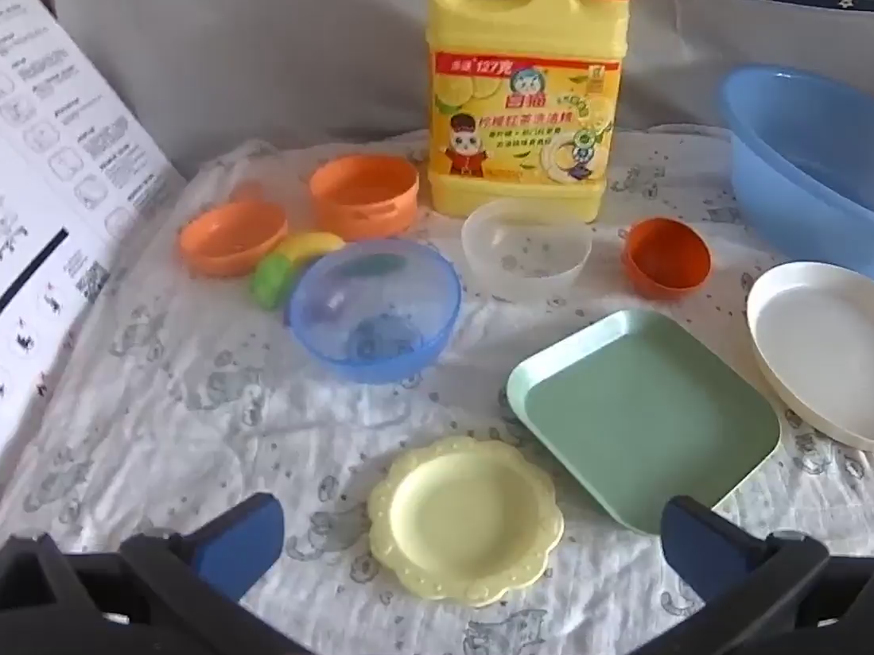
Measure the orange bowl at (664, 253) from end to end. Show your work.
Real size ≈ 6.2 cm
Endpoints: (644, 220), (685, 292)
Size in the image = √((685 - 644)² + (292 - 220)²) = 83 px
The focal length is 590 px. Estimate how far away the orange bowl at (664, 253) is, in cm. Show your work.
Depth = focal length · real size / size in the image = 590 · 6.2 / 83 = 44.1 cm
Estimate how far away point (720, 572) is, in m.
0.106
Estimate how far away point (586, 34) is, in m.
0.373
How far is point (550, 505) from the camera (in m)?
0.298
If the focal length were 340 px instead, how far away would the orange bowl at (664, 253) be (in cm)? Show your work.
Depth = focal length · real size / size in the image = 340 · 6.2 / 83 = 25.4 cm
